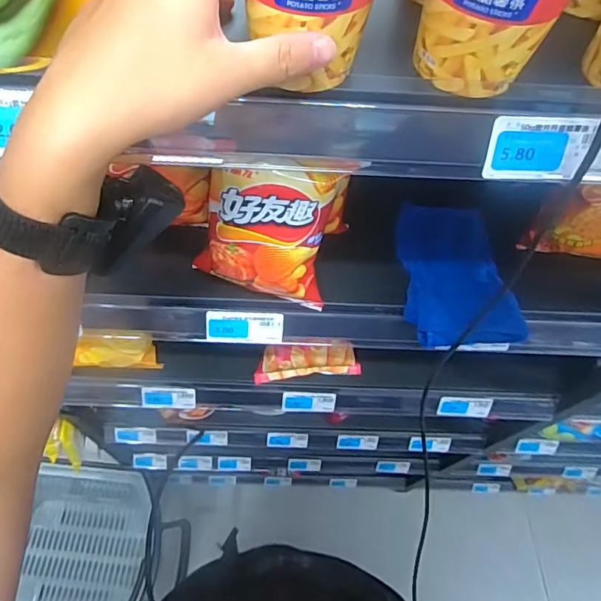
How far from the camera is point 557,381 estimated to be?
0.813 meters

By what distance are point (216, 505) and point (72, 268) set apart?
4.725 feet

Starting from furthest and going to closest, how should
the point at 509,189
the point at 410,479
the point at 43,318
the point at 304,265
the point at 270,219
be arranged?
the point at 410,479 > the point at 509,189 > the point at 304,265 > the point at 270,219 > the point at 43,318

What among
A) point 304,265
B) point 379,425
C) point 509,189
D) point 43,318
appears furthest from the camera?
point 379,425

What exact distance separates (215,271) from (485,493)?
1359 mm

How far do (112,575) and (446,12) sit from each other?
1567 millimetres

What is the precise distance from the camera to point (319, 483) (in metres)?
1.514

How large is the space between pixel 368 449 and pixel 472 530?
829 millimetres

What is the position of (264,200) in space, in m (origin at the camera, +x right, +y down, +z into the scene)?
(-0.031, -0.084, 0.387)

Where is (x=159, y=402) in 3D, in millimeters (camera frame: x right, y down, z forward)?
(-216, 148, 742)

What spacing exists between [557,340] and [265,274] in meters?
0.396

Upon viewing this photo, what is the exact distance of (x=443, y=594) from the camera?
1.589m

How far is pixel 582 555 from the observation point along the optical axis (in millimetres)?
1638

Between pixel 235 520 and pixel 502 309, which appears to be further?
pixel 235 520

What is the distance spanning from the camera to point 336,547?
1.490 metres

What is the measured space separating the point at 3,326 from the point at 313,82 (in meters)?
0.206

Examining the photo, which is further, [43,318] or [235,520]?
[235,520]

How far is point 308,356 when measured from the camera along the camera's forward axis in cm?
70.0

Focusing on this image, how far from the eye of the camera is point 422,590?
1593 millimetres

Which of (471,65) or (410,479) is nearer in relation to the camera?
(471,65)

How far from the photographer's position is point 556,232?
0.532 m

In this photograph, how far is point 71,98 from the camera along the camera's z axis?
7.56 inches

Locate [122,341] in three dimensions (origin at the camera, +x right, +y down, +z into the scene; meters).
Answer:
(-0.256, 0.055, 0.687)
